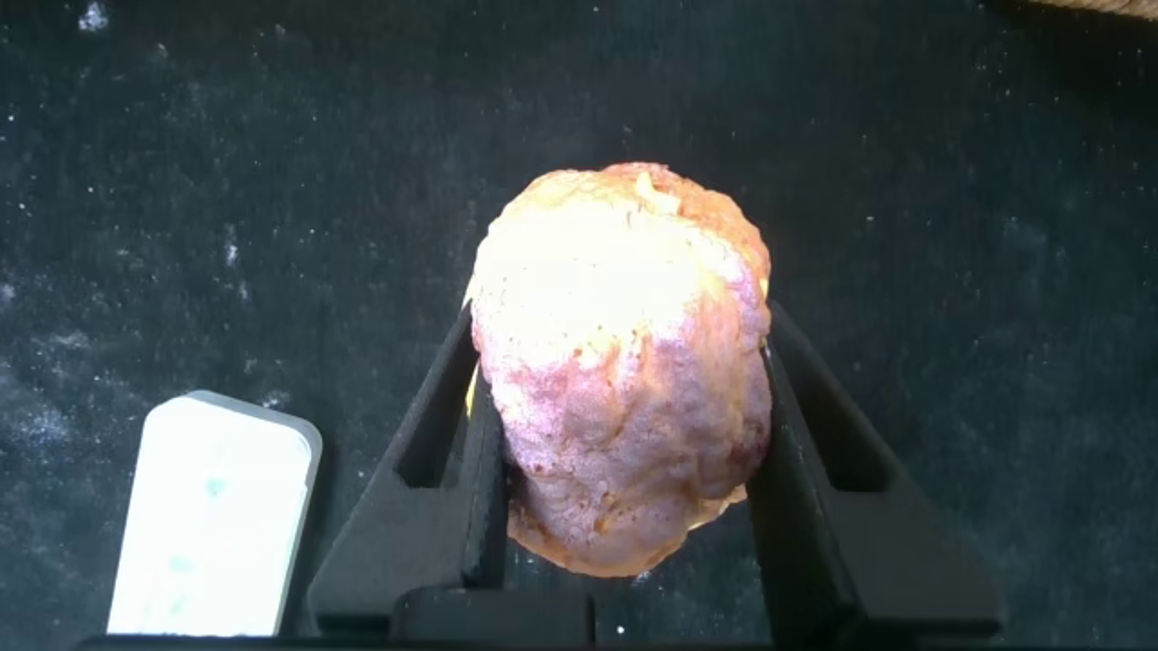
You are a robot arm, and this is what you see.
the crusty bread roll located at column 617, row 292 width: 0.049 m.
